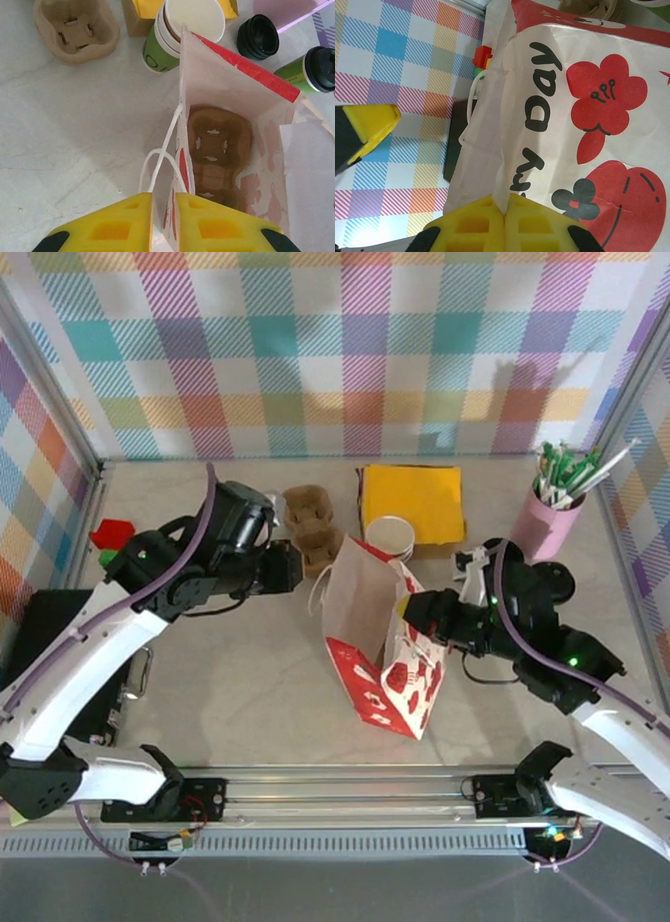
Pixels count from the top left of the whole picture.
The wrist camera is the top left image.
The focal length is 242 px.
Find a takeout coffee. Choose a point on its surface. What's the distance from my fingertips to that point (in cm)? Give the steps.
Where the fingertips would meet: pixel (163, 205), depth ≈ 9.3 cm
Takeout coffee: pixel (311, 71), depth ≈ 43.5 cm
Ahead = object depth - fingertip depth = 43.5 - 9.3 = 34.2 cm
Right of the fingertips ≈ 27.2 cm
Down from the fingertips ≈ -11.2 cm
Total distance = √(ahead² + right² + down²) = √(34.2² + 27.2² + (-11.2)²) = 45.1 cm
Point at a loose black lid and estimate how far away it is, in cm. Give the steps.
Position in the image: (258, 35)
Edges: (247, 19), (266, 58)
Size in the image = √((266 - 247)² + (58 - 19)²) = 43 px
Real size ≈ 8.7 cm
Depth = focal length · real size / size in the image = 242 · 8.7 / 43 = 49.0 cm
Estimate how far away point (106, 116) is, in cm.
38.7
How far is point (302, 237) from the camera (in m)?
0.196
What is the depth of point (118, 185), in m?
0.377
